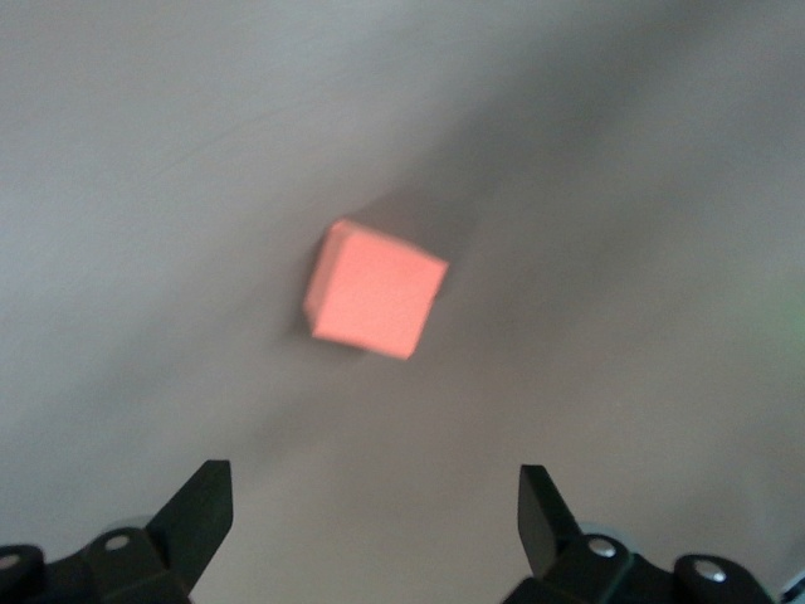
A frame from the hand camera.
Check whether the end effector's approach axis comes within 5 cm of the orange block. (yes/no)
No
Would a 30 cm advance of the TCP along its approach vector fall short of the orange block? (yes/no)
No
